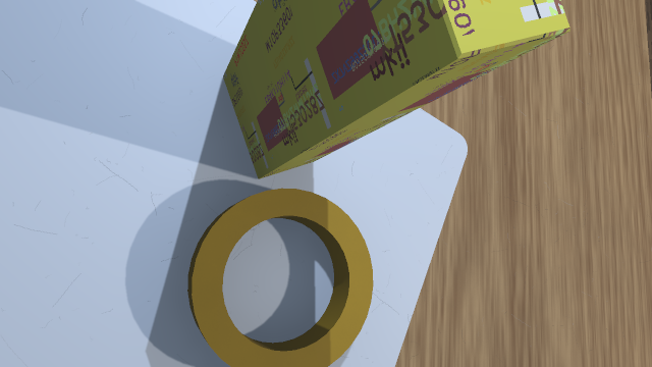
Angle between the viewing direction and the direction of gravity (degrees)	24
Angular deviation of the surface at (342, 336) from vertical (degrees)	90
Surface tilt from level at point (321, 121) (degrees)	90
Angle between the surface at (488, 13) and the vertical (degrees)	90
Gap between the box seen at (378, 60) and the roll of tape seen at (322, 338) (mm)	10
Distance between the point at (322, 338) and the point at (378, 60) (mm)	180
